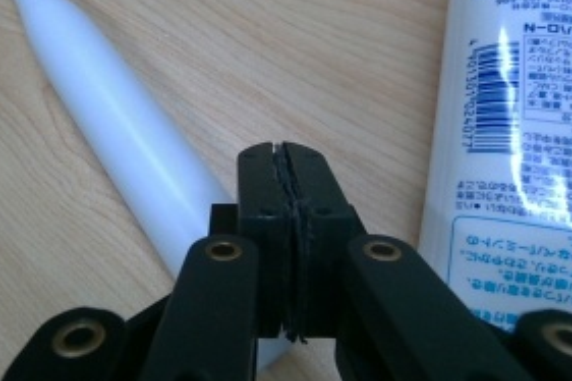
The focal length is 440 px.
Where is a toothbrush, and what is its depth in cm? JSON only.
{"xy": [165, 184], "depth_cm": 12.9}
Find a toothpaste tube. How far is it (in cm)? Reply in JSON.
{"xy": [530, 245], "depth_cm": 10.4}
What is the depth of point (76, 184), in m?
0.145
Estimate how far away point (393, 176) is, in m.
0.138
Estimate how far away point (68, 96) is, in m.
0.150
